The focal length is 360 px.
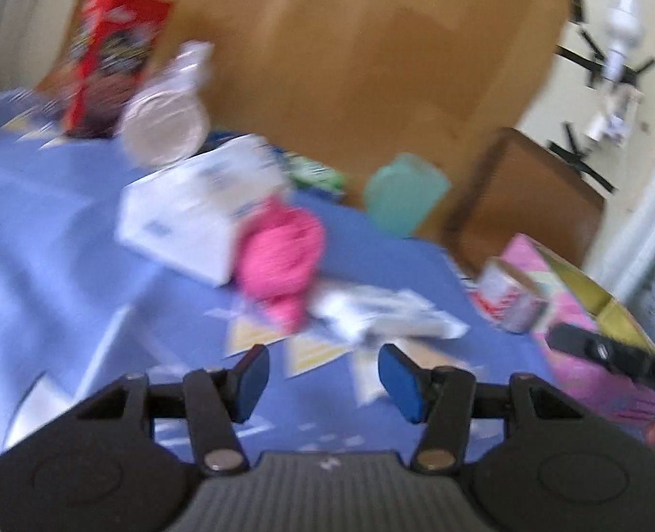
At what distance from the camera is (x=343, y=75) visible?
44.2 cm

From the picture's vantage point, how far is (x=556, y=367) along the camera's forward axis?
303 millimetres

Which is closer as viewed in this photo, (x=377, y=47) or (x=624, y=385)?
(x=624, y=385)

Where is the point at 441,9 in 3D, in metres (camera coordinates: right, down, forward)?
(0.159, -0.359, 0.386)

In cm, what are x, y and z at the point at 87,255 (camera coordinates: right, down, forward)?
(-14.4, -0.6, 18.0)

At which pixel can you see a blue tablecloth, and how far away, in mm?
(31, 227), 172 mm

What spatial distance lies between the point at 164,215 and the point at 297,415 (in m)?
0.138

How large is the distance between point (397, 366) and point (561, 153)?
593mm

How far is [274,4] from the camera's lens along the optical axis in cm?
38.3

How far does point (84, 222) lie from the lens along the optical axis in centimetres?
20.1

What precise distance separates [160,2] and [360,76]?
282mm

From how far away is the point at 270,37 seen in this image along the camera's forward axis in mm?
408

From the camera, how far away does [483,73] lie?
43.6 cm

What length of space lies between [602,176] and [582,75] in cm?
20.9

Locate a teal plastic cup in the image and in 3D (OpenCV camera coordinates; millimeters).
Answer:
(405, 195), at (97, -88, 435)

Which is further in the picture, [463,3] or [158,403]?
[463,3]

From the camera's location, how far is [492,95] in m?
0.455

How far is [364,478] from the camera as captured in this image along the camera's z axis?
53 millimetres

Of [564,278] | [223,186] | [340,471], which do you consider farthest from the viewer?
[564,278]
